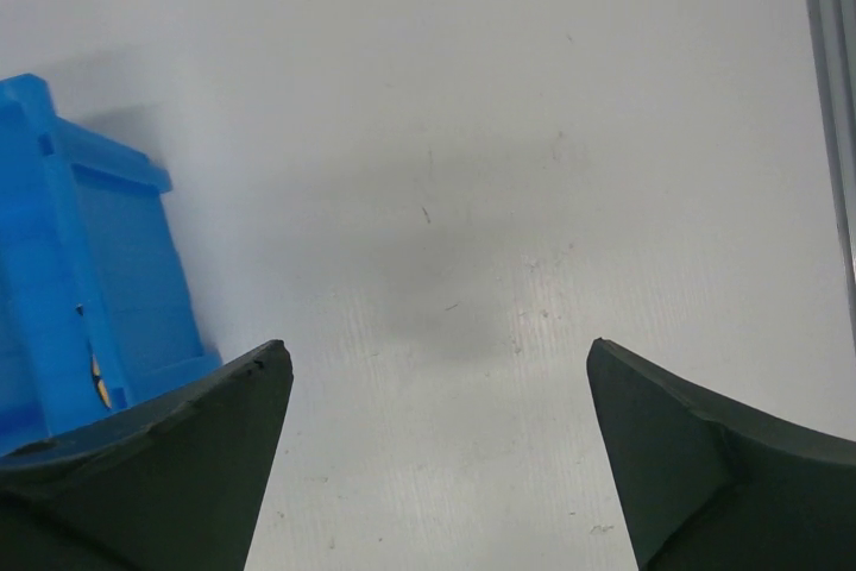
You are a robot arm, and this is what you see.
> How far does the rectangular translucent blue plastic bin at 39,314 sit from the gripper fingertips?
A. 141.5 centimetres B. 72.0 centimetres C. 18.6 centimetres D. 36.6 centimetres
D
